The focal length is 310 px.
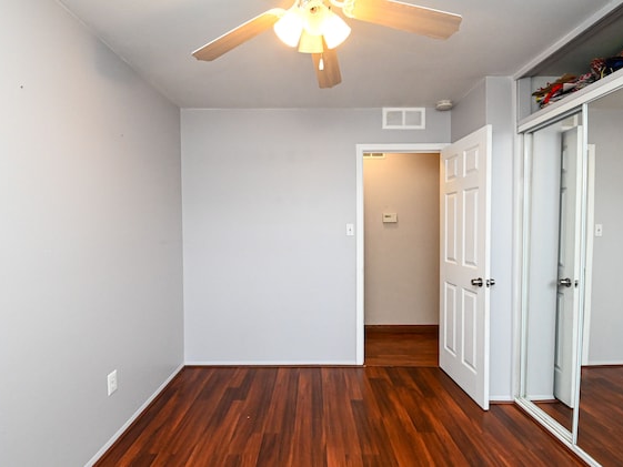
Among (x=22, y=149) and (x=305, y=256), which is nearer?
(x=22, y=149)

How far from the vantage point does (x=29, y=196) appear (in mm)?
1341

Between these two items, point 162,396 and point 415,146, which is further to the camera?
point 415,146

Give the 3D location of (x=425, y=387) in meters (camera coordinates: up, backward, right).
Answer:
(-1.27, -2.57, 0.94)

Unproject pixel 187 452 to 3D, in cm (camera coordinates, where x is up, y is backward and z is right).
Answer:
(-130, -184, -74)

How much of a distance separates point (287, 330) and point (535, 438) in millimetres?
1954

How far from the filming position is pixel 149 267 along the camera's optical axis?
7.64ft

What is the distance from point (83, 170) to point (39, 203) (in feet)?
1.14

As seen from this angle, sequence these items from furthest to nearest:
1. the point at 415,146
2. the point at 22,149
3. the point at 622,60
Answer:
the point at 415,146, the point at 622,60, the point at 22,149

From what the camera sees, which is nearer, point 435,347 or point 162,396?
point 162,396

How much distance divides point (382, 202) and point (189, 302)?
8.07 ft

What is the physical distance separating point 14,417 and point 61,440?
35cm

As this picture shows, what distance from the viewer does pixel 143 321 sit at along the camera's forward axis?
2.25 metres

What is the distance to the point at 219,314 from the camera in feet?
9.70

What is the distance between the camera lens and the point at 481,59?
80.5 inches

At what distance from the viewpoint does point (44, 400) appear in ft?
4.63

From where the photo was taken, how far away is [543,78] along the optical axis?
2.18 m

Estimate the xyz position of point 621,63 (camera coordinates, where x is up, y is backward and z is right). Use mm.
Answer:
(860, -1582, 1568)

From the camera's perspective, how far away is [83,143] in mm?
1667

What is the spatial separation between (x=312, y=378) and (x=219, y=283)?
3.98 ft

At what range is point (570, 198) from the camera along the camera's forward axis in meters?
1.94

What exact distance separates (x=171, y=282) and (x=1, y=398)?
4.93 feet

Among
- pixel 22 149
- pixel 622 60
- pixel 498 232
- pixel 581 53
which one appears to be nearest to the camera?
pixel 22 149
